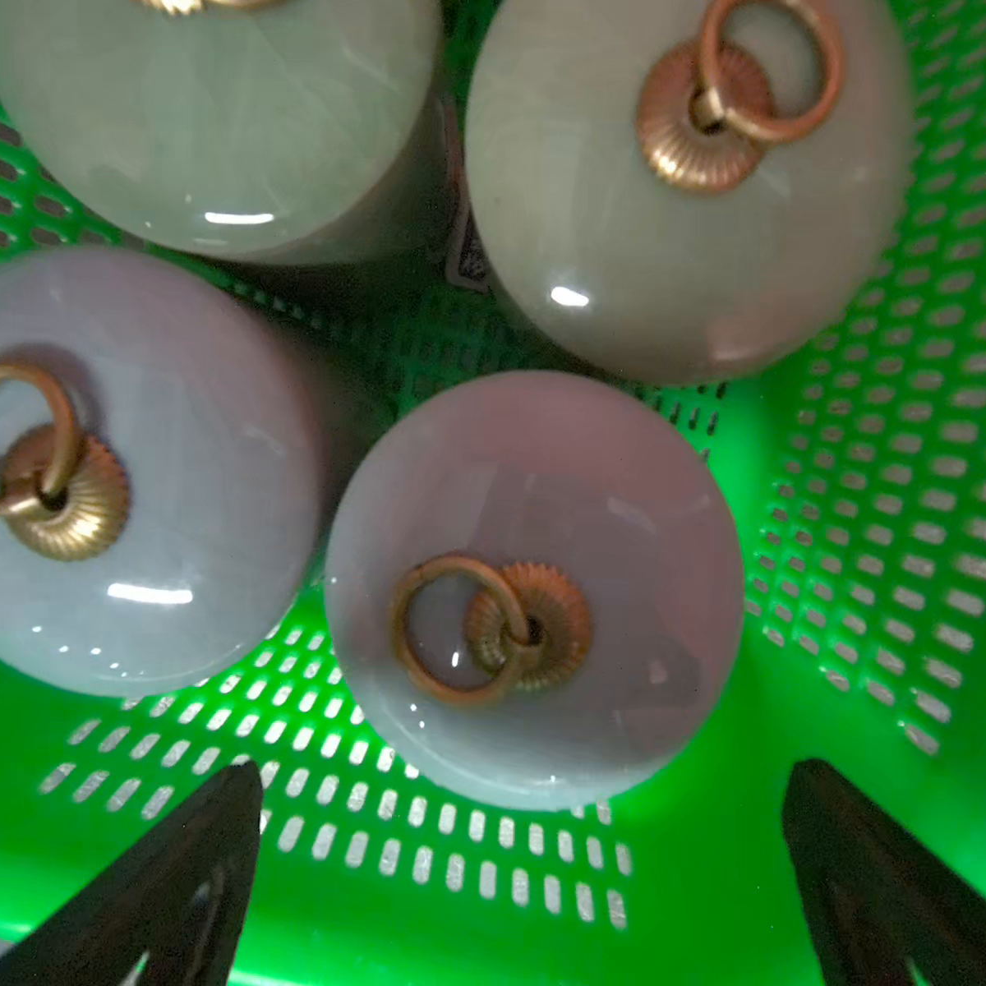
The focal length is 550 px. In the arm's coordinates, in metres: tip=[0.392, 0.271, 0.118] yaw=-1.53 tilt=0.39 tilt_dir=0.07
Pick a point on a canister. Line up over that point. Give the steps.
Canister: at (533, 589)
Spot straight below the gripper: (516, 765)
Error right in the image: about 0.002 m
Error up in the image: about 0.033 m
Image right, in the arm's axes = (cos(yaw), sin(yaw)) = (cos(-1.53), sin(-1.53)) = (0.041, -0.999)
Image up, in the arm's axes = (-sin(yaw), cos(yaw)) = (0.999, 0.041)
Move = error right * image right + error up * image up = 0.002 * (0.041, -0.999) + 0.033 * (0.999, 0.041) = (0.033, -0.001) m
New position = tip + move = (0.392, 0.271) + (0.033, -0.001) = (0.425, 0.270) m
Length of the move = sqrt(0.033^2 + (-0.001)^2) = 0.033 m
Lined up to begin with (within 0.02 m)? 0.033 >= 0.02, so no
